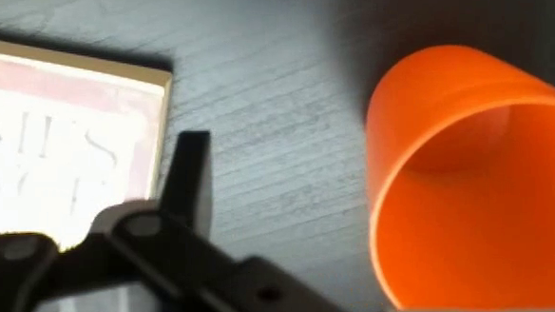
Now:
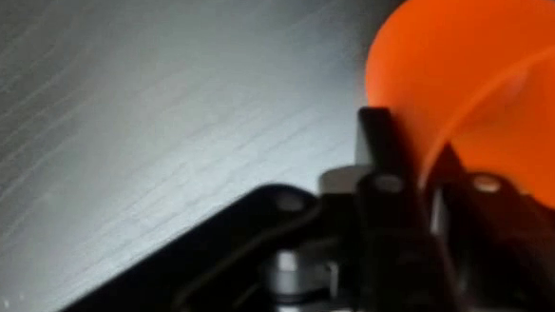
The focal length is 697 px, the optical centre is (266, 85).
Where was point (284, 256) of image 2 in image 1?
on the gripper
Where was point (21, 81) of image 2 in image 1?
out of view
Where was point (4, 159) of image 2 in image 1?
out of view
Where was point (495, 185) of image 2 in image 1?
on the gripper
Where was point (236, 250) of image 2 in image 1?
on the gripper
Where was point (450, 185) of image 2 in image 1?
on the gripper
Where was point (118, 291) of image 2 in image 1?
on the gripper
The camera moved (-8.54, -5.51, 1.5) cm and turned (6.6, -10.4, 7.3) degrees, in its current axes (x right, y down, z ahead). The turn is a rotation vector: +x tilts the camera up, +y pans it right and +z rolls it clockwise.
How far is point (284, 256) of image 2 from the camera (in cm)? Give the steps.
Same point in image 1: it moves with the camera, so can't triangulate
Estimated depth ≈ 11.4 cm
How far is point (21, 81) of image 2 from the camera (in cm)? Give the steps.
Same point in image 1: out of view, so can't triangulate
Estimated depth ≈ 25.5 cm
